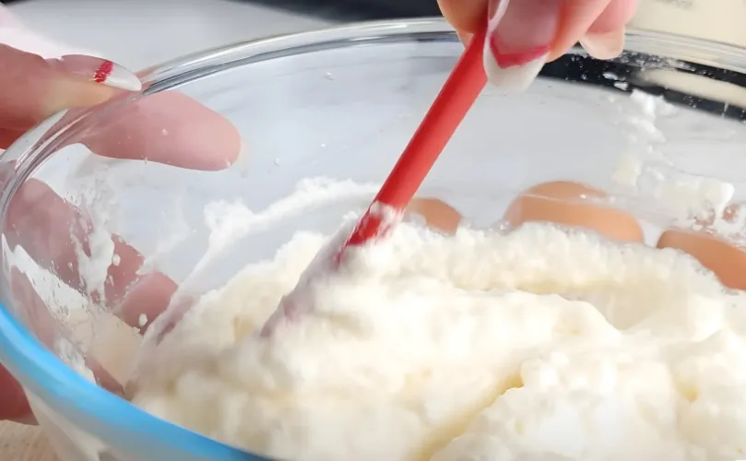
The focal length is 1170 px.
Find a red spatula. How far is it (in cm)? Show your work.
Location: (406, 165)
Edges: (267, 334), (486, 21)
Span in pixels = √((486 - 267)² + (334 - 21)²) = 382 px
Physical span ≈ 12.2 cm
Distance from the camera = focal length × physical span / span in pixels = 1170 × 12.2 / 382 = 37.4 cm
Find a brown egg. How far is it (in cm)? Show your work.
Location: (573, 210)
Edges: (515, 199), (639, 225)
Span in pixels = √((639 - 515)² + (225 - 199)²) = 127 px
Physical span ≈ 5.3 cm
Distance from the camera = focal length × physical span / span in pixels = 1170 × 5.3 / 127 = 48.8 cm
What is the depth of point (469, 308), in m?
0.42
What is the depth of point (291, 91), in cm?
45.9
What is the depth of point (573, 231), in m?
0.48
